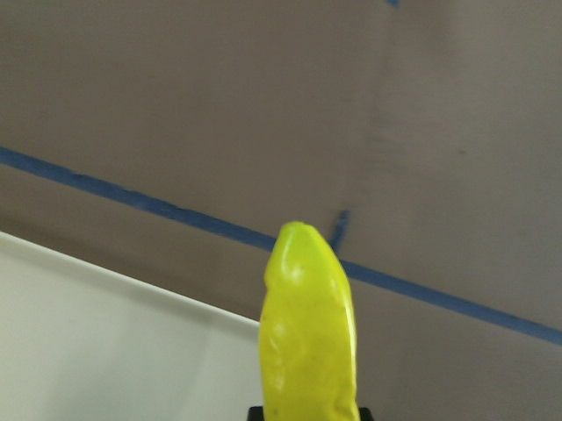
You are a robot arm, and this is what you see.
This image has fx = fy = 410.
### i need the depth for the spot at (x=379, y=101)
299 mm

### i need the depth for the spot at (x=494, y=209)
301 mm

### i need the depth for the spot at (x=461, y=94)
312 mm

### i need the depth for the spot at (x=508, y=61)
325 mm

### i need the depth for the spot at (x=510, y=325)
288 mm

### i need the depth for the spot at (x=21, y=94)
255 mm

